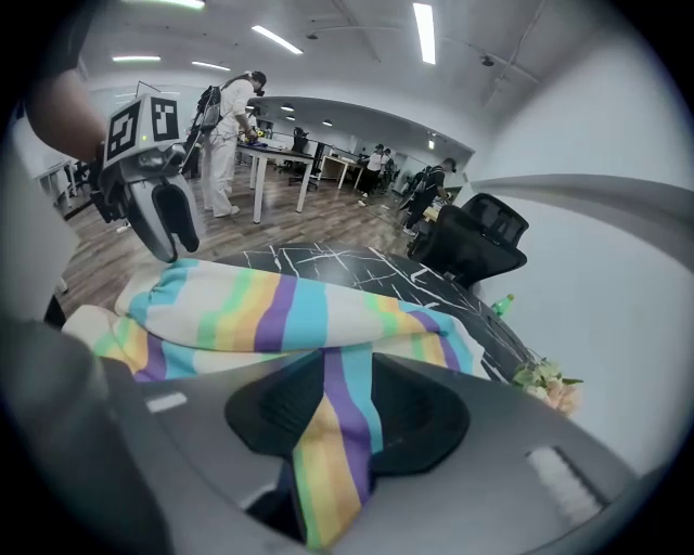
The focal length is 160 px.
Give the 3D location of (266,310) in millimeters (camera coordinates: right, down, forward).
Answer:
(-85, 39, 151)

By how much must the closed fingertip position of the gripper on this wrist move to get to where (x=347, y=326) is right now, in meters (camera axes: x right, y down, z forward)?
(0.004, 0.001, 0.050)

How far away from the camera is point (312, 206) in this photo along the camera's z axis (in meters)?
2.496

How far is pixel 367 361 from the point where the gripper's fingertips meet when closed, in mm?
65

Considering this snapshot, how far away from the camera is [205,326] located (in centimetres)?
11.4

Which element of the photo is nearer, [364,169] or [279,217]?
[279,217]

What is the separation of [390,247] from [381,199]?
3211 mm

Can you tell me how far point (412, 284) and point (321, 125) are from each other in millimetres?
5936

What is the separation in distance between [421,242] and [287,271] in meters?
1.222

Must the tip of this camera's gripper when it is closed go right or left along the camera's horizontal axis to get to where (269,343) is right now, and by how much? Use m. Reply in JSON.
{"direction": "left", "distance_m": 0.065}

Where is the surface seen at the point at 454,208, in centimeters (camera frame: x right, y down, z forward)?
(49.2, -30.1, 67.0)

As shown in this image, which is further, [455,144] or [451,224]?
[455,144]

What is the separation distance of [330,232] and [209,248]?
132.2cm

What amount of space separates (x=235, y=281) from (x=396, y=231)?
3.058 m

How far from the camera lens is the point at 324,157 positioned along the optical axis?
376.4 cm

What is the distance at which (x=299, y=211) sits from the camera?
2.173 m

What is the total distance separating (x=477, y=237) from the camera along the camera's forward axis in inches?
26.02

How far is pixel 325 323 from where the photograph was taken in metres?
0.152

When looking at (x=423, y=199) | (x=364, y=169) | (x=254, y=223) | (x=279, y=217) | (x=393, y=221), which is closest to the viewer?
(x=254, y=223)

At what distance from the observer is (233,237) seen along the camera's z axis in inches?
51.36

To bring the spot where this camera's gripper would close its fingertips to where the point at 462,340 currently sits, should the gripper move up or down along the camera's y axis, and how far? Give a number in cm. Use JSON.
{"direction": "down", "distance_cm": 5.7}

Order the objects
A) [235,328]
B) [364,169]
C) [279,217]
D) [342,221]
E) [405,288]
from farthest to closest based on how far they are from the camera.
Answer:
[364,169] → [342,221] → [279,217] → [405,288] → [235,328]

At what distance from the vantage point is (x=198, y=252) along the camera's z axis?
3.368 feet

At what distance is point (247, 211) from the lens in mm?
1727

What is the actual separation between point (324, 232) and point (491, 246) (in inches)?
66.84

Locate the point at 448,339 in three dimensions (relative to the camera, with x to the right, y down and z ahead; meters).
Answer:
(0.147, 0.102, 0.215)

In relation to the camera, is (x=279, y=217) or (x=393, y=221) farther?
(x=393, y=221)
